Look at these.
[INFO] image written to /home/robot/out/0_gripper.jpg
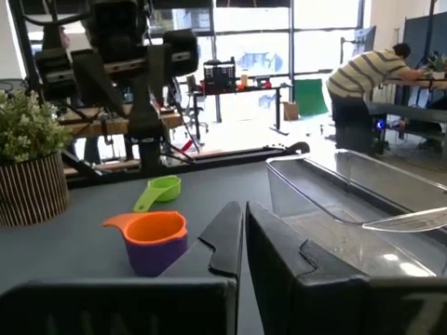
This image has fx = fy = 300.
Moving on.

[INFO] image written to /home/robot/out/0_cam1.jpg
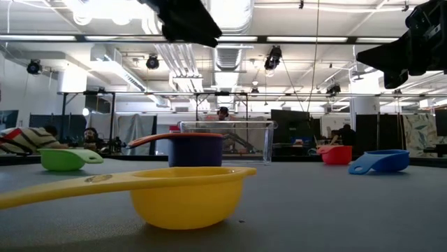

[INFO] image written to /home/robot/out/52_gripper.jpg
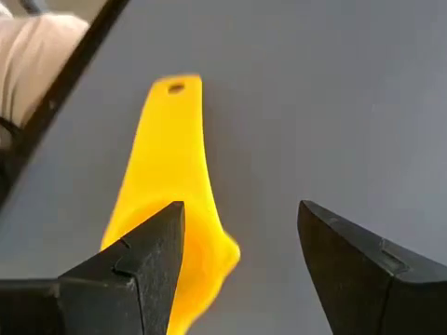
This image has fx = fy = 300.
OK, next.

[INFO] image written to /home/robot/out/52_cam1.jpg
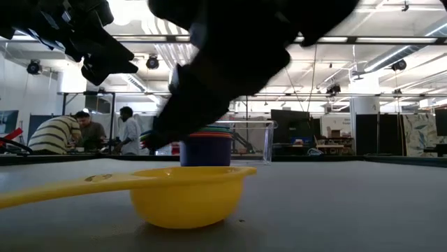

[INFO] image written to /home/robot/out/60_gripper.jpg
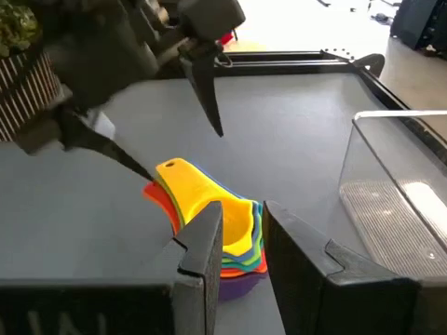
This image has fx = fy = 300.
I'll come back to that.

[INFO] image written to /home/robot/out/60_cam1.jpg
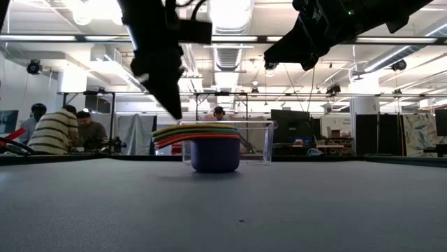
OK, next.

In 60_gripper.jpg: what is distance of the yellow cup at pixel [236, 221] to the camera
25.3 cm.

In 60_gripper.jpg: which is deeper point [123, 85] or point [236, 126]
Point [236, 126].

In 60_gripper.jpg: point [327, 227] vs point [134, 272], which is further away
Point [327, 227].

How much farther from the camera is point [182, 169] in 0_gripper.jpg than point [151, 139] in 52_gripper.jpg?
63.2 cm.

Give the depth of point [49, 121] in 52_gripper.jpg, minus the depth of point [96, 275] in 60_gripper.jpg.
-12.2 cm.

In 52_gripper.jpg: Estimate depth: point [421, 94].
12.7 cm.

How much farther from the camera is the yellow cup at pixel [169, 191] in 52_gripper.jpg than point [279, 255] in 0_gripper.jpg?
3.7 cm.

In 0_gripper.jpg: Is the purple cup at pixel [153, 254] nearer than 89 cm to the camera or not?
Yes.

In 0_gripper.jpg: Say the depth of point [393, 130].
334.4 cm.

